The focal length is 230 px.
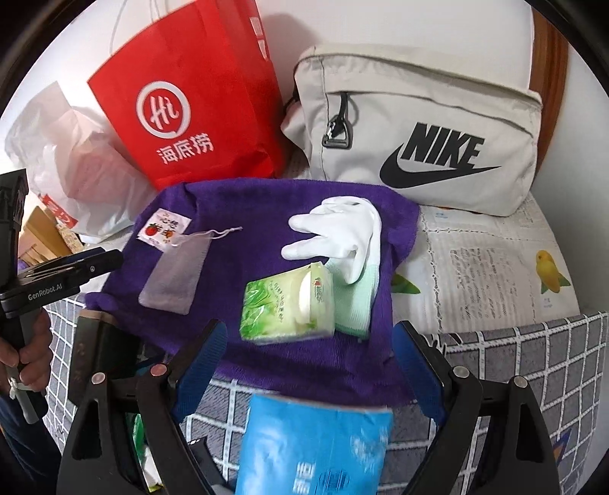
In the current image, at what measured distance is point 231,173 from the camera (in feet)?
0.940

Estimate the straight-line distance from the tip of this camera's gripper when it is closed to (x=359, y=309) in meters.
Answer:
0.055

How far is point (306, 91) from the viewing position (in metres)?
0.215

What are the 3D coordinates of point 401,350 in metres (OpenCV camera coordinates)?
(0.042, 0.042, 0.096)

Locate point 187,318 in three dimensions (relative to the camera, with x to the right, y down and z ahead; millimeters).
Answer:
(-126, 61, 213)

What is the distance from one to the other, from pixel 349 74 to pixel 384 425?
11.55 inches

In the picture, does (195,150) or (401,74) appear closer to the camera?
(401,74)

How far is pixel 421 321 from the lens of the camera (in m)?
0.186

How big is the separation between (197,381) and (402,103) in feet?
0.859

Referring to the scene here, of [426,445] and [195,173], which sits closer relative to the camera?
[426,445]

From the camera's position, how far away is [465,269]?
20.2 centimetres

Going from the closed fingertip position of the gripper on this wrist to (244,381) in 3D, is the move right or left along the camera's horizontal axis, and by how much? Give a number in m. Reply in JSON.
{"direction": "left", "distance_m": 0.048}

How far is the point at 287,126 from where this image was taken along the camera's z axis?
25.6 cm

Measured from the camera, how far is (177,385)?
0.061 meters

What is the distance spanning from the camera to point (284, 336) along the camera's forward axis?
0.162 metres

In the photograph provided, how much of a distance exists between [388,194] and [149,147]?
12.70 inches

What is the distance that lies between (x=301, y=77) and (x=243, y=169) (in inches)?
5.50

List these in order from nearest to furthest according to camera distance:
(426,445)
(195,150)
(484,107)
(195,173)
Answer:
(426,445), (484,107), (195,150), (195,173)

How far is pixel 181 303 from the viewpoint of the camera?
0.728 feet

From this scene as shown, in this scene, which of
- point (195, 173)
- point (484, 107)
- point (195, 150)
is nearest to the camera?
point (484, 107)

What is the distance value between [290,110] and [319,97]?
0.060m

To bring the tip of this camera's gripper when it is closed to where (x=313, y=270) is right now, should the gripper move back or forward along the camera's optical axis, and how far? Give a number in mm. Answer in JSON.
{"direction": "forward", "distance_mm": 44}

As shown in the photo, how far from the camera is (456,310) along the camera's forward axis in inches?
7.24

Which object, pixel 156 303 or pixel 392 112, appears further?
pixel 156 303

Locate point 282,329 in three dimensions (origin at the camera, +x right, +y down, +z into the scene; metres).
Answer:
(-0.019, 0.051, 0.164)

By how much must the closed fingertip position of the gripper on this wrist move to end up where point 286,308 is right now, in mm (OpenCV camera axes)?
(-18, 0, 40)

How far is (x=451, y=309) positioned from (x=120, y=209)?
485mm
